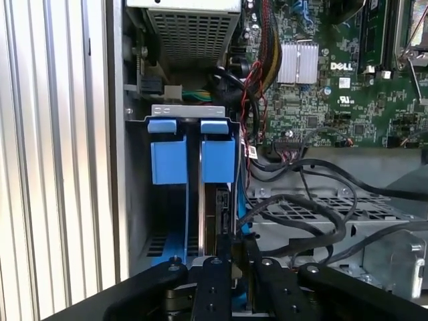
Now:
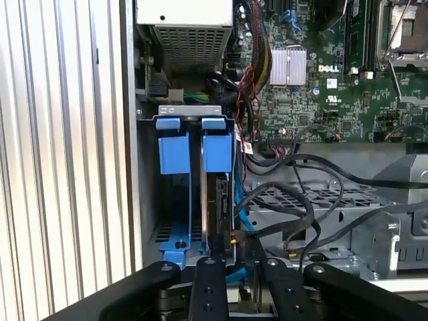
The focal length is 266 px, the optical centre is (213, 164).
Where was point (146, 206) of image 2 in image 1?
[136, 217]
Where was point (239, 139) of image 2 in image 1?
[242, 142]
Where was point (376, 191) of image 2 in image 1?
[390, 201]
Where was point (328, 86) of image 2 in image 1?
[341, 86]
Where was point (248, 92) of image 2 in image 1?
[254, 91]
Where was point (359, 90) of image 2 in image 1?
[374, 91]
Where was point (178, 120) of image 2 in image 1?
[174, 121]
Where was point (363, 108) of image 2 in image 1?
[377, 111]
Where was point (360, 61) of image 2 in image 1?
[378, 59]
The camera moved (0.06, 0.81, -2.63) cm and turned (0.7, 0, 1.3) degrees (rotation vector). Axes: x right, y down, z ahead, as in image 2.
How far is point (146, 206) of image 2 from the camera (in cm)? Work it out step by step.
In image 1: (136, 217)
Lens distortion: small
With the camera's turn undone = (136, 217) rotated by (-0.7, 0, -1.3) degrees = (137, 222)
Parallax in y = 222 - 206 = 16 px
Pixels from centre = 222 - 164 = 58 px
Depth = (focal length × move down - pixels from centre × move ahead) / parallax = (266 × 0.81 - 58 × (-2.63)) / 16 = (215.46 - (-152.54)) / 16 = 368 / 16 = 23.0 cm
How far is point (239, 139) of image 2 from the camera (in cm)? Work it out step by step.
In image 1: (242, 142)
Lens distortion: small
With the camera's turn undone = (242, 142) rotated by (-0.7, 0, -1.3) degrees = (242, 145)
Parallax in y = 145 - 139 = 6 px, too small to triangulate
Depth by eye ≈ 27.2 cm
